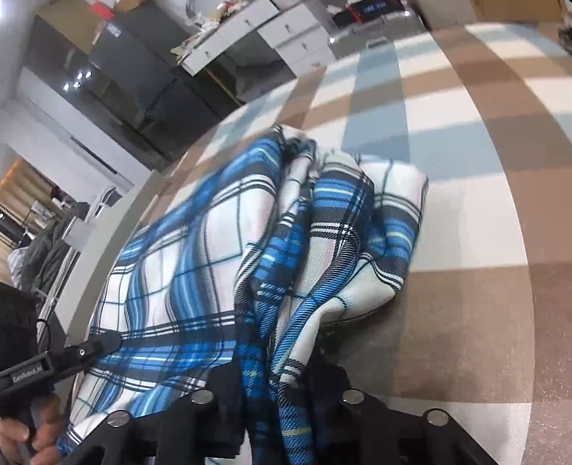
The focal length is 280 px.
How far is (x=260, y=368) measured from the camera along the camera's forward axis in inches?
3.53

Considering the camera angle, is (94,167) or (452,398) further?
(94,167)

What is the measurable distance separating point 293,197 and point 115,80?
7.737ft

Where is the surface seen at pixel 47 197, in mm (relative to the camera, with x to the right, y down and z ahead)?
(-3188, -599, 2734)

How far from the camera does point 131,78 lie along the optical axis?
1.639m

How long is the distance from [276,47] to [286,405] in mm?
1674

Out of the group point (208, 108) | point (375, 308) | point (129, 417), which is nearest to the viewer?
point (129, 417)

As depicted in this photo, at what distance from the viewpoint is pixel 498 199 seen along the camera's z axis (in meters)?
0.118

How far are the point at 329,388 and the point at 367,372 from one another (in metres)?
0.044

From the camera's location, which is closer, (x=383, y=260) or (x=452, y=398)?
(x=452, y=398)

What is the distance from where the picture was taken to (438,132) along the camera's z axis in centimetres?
17.1

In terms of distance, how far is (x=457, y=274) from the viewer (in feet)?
0.369

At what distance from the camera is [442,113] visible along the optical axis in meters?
0.180

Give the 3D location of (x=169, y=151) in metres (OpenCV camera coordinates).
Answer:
(-1.038, -0.762, 2.311)

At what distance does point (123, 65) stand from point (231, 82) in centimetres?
84.6

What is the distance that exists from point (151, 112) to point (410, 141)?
2292 millimetres

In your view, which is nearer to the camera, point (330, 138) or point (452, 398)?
point (452, 398)

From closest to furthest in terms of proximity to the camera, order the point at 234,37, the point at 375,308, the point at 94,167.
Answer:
1. the point at 375,308
2. the point at 234,37
3. the point at 94,167

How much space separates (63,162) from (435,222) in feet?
11.396

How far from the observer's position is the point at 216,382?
80mm

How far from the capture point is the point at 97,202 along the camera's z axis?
1496 millimetres

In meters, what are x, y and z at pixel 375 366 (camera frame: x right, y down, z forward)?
(0.041, 0.059, 0.110)

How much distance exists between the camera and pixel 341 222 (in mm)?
119
